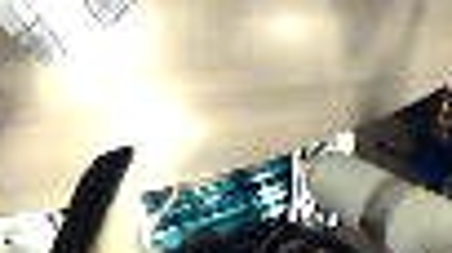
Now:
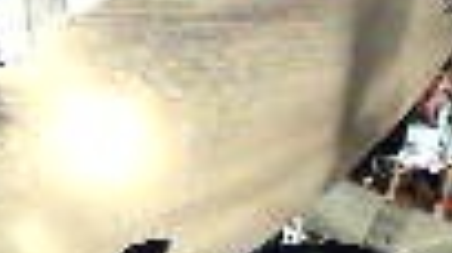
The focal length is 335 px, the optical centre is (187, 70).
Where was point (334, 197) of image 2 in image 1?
[338, 168]
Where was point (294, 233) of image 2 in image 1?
[302, 203]
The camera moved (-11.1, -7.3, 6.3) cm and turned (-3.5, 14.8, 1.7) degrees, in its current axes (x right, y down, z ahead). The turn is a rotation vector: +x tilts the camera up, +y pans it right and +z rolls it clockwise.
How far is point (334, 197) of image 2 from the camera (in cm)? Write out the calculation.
Same point in image 1: (338, 168)
Lens distortion: too large to triangulate
Depth ≈ 43.8 cm
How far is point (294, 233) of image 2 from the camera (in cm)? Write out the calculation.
Same point in image 1: (302, 203)
Lens distortion: too large to triangulate
Depth ≈ 48.8 cm
